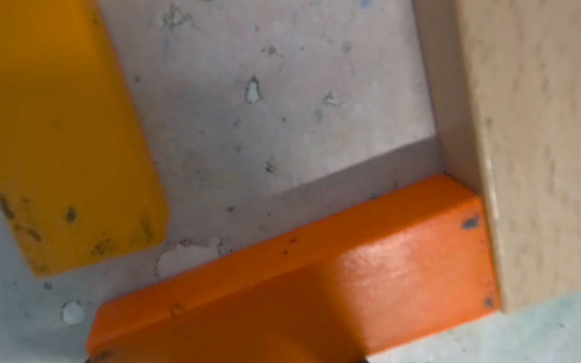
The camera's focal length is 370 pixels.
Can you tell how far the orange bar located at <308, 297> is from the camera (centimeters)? 8.2
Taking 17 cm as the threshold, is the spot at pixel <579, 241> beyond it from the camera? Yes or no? No.
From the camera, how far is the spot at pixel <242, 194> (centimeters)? 8.4
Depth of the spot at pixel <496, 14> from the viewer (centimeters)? 6.9
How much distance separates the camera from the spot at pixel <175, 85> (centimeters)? 7.2
